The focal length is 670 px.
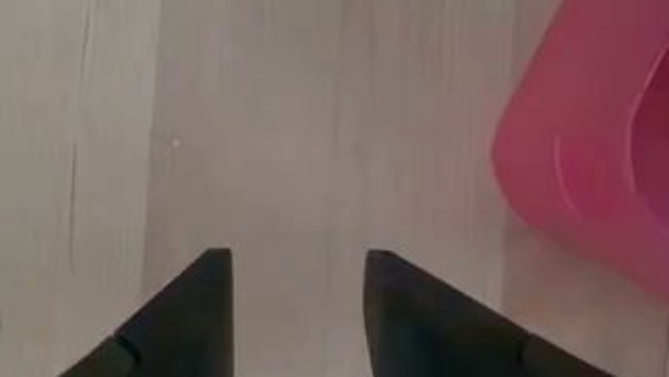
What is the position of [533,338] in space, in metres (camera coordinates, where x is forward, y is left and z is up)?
(0.079, -0.022, -0.017)

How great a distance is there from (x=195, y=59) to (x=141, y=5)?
19mm

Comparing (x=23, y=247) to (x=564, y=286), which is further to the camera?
(x=564, y=286)

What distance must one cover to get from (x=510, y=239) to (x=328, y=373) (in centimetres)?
5.9

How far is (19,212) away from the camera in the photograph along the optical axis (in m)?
0.15

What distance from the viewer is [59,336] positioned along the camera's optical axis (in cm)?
15.7

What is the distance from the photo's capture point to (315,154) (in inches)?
6.74

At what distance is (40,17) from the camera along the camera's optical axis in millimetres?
156

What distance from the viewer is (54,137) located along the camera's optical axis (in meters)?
0.16

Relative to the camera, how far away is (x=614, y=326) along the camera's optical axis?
0.621 ft

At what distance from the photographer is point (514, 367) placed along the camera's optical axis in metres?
0.07

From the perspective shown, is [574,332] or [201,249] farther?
[574,332]

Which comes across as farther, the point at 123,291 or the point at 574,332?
the point at 574,332

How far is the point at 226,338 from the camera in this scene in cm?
8.9

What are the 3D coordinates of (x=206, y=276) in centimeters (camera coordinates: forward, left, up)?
(9.2, 1.8, -1.2)

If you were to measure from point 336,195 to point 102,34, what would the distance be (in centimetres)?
7.1

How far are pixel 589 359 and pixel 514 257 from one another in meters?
0.03

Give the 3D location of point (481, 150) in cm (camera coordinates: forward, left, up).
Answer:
(18.1, -3.7, 1.0)

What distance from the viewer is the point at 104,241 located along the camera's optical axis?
0.16m
